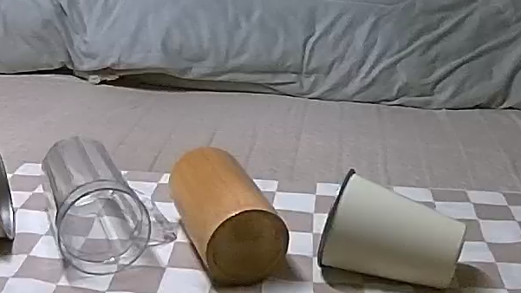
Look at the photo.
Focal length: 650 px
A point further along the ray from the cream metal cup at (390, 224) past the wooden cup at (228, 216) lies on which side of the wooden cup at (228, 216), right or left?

left

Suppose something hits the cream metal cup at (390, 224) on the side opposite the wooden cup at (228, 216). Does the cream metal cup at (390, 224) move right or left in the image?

left

